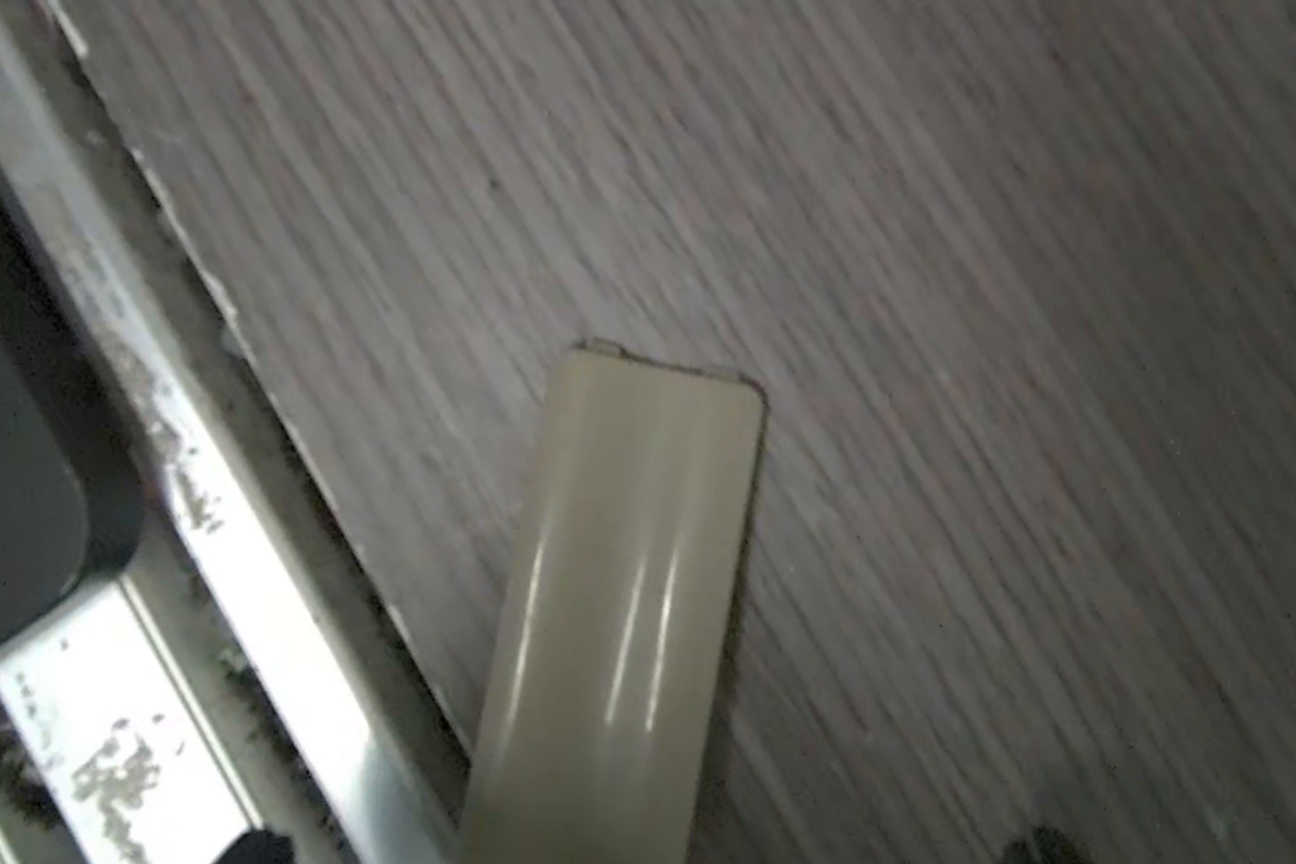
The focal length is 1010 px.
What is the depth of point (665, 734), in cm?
11.0
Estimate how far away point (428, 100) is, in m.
0.12
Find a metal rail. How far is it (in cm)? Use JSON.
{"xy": [151, 488], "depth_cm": 11.9}
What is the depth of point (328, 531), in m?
0.12
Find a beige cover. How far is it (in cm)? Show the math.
Position in the image: (618, 627)
Edge pixels: (495, 645), (728, 694)
Apparent size = √((728 − 495)² + (694 − 645)²) = 238 px
Real size ≈ 2.6 cm
Distance = focal length × real size ÷ apparent size = 1010 × 2.6 ÷ 238 = 11.0 cm
